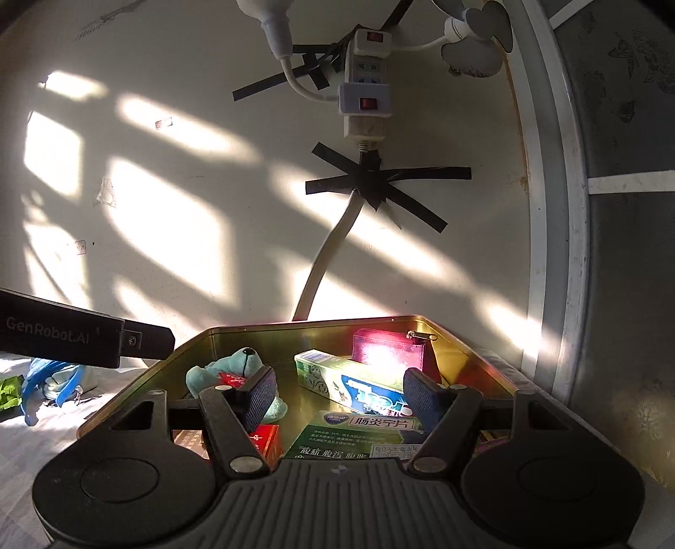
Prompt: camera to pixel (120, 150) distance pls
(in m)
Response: 0.373 metres

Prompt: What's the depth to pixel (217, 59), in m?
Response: 0.351 metres

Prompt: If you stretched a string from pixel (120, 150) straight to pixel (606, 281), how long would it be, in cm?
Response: 76.0 centimetres

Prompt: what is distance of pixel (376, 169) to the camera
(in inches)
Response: 15.5 inches

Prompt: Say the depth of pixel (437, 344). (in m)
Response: 0.352 metres

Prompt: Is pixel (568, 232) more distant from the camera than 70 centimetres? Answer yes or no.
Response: no

